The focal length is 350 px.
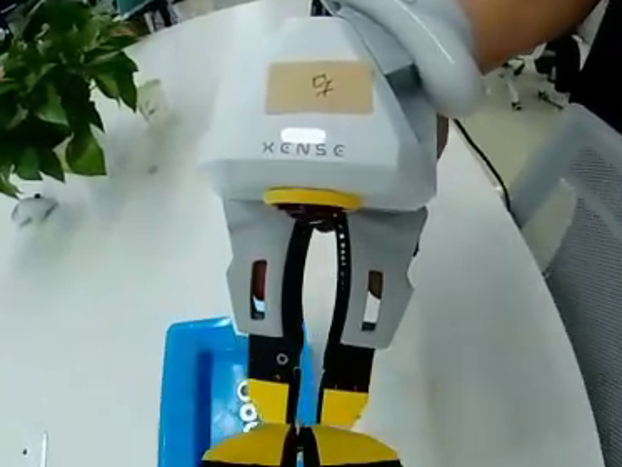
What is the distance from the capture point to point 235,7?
1.290 metres

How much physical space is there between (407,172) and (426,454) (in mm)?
252

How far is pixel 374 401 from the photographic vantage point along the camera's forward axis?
0.883 feet

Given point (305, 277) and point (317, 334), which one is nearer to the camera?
point (317, 334)

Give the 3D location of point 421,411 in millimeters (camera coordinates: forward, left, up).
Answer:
(256, -94, -146)

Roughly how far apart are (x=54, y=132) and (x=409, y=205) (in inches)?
19.66

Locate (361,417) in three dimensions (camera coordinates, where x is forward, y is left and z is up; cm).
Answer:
(26.2, -4.3, -15.2)

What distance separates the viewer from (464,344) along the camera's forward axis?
0.288 m

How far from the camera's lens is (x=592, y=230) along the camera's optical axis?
0.289 metres

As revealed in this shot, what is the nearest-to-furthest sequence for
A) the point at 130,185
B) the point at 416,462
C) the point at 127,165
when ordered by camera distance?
the point at 416,462, the point at 130,185, the point at 127,165

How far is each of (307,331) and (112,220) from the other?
353 millimetres

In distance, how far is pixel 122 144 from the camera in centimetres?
62.5

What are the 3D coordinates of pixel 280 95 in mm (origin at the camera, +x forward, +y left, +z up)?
(79, 7, 33)

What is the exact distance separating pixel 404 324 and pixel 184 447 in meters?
0.226

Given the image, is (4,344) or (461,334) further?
(4,344)

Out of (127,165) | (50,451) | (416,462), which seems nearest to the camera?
(416,462)

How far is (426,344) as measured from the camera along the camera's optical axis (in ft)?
0.967

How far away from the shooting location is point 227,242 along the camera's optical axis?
0.406 metres

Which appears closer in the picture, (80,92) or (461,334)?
(461,334)

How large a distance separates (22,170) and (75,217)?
17.2 cm

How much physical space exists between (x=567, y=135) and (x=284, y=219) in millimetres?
344

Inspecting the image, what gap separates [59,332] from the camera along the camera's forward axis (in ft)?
1.170

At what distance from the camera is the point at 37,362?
0.331 meters
